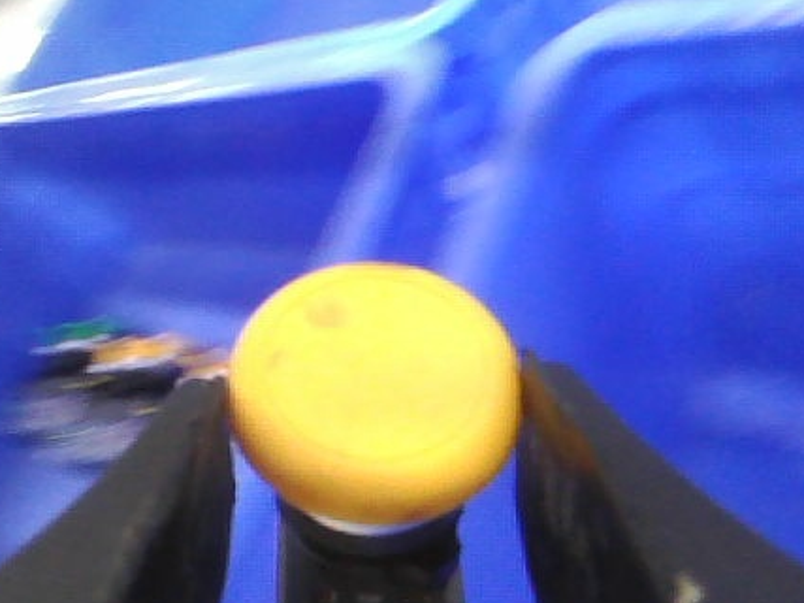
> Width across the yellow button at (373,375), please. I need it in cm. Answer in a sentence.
The span of the yellow button at (373,375) from edge to edge is 3.3 centimeters.
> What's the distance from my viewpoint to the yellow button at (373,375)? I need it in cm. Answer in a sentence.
The yellow button at (373,375) sits 10.5 centimeters from the camera.
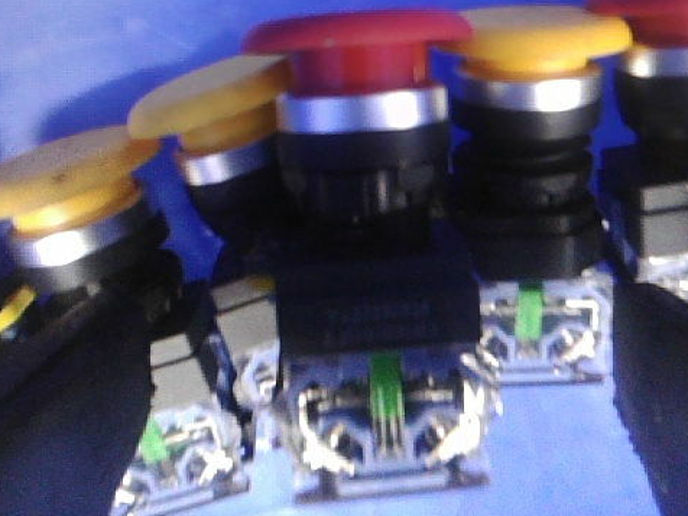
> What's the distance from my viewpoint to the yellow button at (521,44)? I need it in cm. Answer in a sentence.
The yellow button at (521,44) sits 12.6 centimeters from the camera.
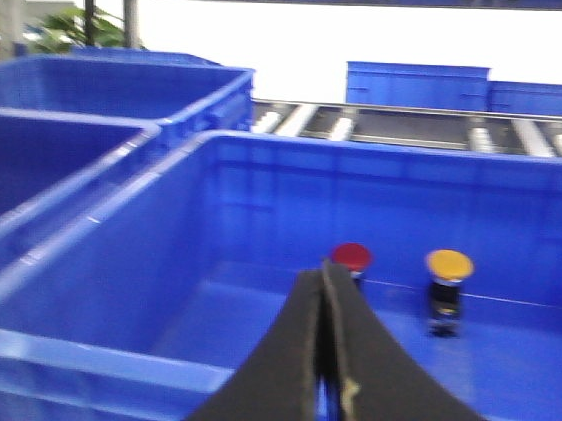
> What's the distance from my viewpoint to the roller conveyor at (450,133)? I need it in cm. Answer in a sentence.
The roller conveyor at (450,133) sits 120.4 centimeters from the camera.
